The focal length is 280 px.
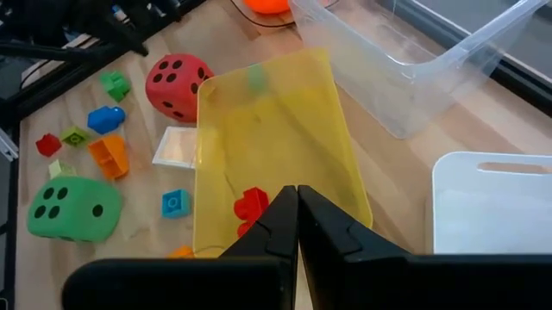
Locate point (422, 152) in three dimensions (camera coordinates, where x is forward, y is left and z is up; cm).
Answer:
(34.5, -18.1, 0.3)

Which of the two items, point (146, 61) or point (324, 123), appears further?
point (146, 61)

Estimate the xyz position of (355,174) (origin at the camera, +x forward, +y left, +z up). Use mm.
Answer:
(353, -101, -24)

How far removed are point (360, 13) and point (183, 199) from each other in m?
0.418

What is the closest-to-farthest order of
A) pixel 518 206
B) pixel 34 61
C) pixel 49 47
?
pixel 518 206 < pixel 49 47 < pixel 34 61

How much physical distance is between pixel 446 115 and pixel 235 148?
11.41 inches

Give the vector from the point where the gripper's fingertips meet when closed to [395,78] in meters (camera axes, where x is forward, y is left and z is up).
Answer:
(0.150, -0.101, 0.089)

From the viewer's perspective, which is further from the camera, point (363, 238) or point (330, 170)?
point (330, 170)

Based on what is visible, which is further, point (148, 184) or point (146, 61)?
point (146, 61)

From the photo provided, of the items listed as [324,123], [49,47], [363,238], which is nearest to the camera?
[363,238]

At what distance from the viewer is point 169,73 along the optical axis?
1.380 feet

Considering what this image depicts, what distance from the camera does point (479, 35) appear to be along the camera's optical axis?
0.775 ft

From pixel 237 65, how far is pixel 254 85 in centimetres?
11.3

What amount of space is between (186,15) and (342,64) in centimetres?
43.8

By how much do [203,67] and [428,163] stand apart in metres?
0.347

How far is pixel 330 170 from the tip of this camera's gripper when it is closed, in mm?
267

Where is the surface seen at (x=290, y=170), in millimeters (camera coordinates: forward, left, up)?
(385, -21, -21)

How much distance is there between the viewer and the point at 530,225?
27.7 centimetres

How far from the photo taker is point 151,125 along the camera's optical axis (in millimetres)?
503

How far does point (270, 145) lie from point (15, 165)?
545mm

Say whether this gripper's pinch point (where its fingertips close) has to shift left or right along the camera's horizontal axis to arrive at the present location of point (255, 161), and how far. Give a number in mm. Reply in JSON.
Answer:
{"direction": "left", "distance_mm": 38}

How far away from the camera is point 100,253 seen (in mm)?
411

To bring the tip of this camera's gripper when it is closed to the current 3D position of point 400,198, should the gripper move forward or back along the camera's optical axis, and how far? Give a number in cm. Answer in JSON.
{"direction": "forward", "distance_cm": 21.9}

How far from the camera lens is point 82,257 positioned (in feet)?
1.367

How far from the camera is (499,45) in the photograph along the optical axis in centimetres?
29.8

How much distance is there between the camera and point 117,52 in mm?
630

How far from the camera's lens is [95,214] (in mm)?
393
